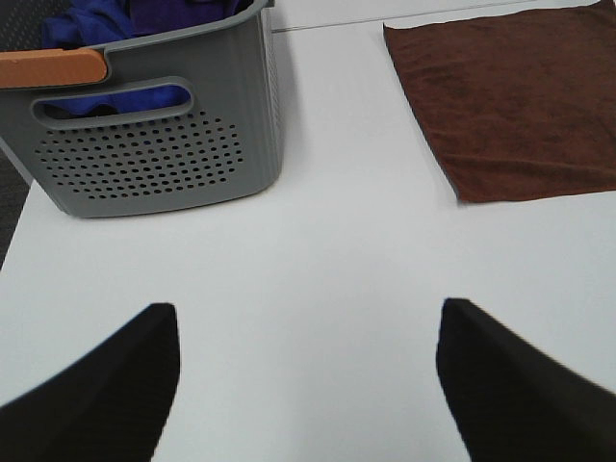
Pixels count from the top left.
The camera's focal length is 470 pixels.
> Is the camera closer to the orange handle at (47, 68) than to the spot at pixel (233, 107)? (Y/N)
Y
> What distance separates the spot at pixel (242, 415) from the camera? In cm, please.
The depth is 34.4 centimeters.
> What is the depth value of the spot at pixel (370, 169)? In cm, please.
The camera is 49.3 centimeters from the spot at pixel (370, 169).
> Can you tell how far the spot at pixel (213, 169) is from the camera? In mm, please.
Roughly 434 millimeters.
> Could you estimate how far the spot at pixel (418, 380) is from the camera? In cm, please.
The spot at pixel (418, 380) sits about 35.1 centimeters away.
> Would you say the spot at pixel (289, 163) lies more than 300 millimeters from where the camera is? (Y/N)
Y
